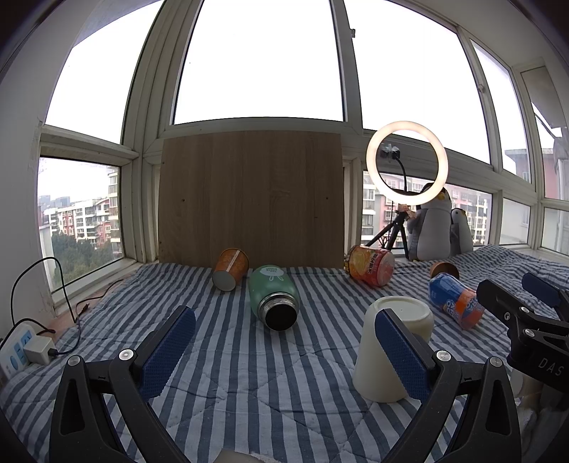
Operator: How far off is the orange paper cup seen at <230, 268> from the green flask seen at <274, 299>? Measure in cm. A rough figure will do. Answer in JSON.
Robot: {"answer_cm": 17}
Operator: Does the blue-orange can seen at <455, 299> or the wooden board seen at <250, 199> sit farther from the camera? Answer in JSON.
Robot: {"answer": "wooden board"}
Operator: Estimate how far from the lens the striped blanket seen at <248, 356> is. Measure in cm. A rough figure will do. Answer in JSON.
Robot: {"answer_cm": 24}
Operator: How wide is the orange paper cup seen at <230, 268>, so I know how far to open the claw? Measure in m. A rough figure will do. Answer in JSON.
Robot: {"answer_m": 0.06}
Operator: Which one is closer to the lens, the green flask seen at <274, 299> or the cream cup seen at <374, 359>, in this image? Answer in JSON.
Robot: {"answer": "cream cup"}
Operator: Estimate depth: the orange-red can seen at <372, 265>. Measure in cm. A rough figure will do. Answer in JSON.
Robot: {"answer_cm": 44}
